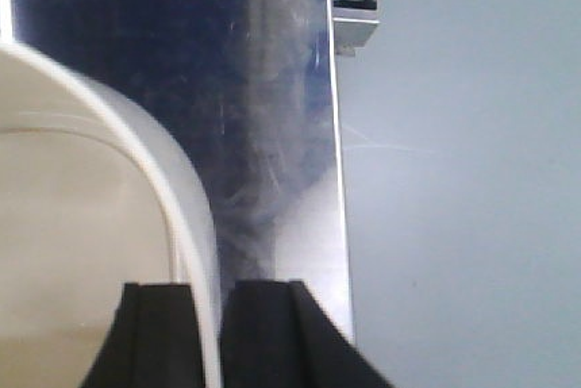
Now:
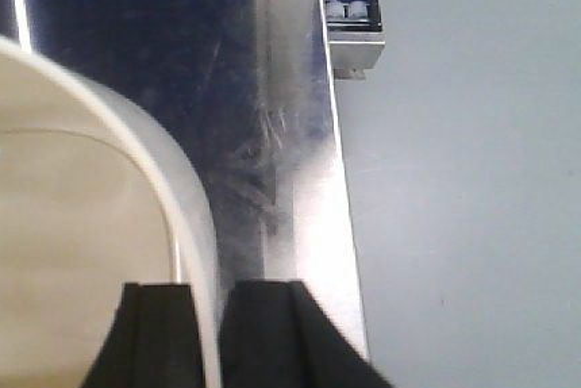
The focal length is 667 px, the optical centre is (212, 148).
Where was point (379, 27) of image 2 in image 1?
[373, 4]
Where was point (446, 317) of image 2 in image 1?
[420, 297]
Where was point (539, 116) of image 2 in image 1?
[527, 101]
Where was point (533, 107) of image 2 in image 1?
[521, 91]
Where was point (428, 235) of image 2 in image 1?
[408, 216]
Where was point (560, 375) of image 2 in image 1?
[526, 359]
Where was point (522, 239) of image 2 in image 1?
[500, 224]
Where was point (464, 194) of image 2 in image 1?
[446, 176]
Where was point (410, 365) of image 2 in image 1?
[382, 343]
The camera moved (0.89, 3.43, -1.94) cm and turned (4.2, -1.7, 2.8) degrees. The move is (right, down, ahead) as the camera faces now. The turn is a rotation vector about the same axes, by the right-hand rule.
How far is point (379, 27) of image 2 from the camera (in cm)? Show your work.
Match in image 1: (373, 4)
Lens distortion: small
With the camera's turn undone = (373, 4) rotated by (-4.2, 1.7, -2.8) degrees = (386, 45)
Parallax in y = 45 - 27 = 18 px
Pixels from centre = 45 - 148 = -103 px
Depth = (focal length * move down - pixels from centre * move ahead) / parallax = (667 * 3.43 - (-103) * (-1.94)) / 18 = (2287.81 - 199.82) / 18 = 2087.99 / 18 = 116.0 cm
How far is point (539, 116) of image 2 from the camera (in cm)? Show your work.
Match in image 1: (527, 101)
Lens distortion: small
With the camera's turn undone = (527, 101) rotated by (-4.2, 1.7, -2.8) degrees = (549, 134)
Parallax in y = 134 - 116 = 18 px
Pixels from centre = 134 - 148 = -14 px
Depth = (focal length * move down - pixels from centre * move ahead) / parallax = (667 * 3.43 - (-14) * (-1.94)) / 18 = (2287.81 - 27.16) / 18 = 2260.65 / 18 = 125.6 cm
